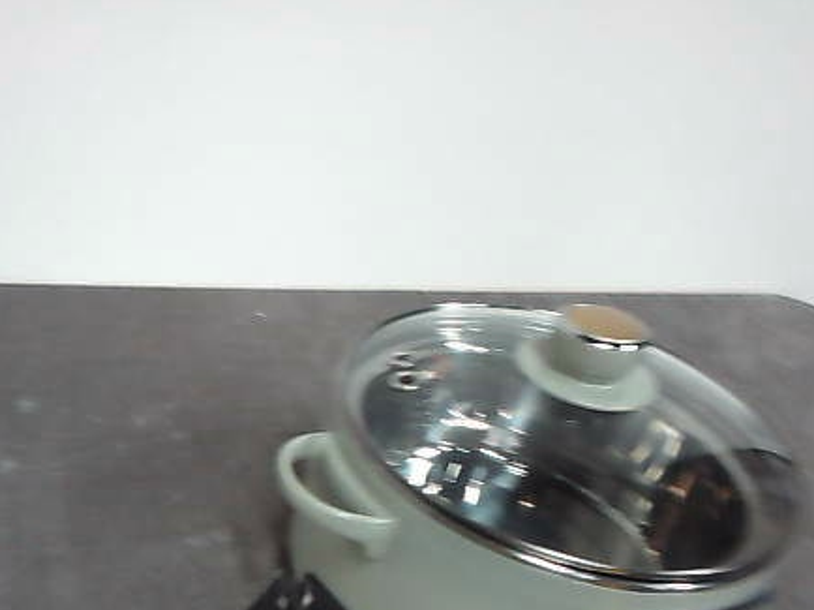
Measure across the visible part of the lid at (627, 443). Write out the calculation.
Actual size ≈ 23.8 cm
Opposite edges: (347, 406), (792, 466)
Size in the image = √((792 − 347)² + (466 − 406)²) = 449 px
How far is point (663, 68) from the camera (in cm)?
86.4
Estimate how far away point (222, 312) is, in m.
0.797
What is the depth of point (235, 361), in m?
0.727
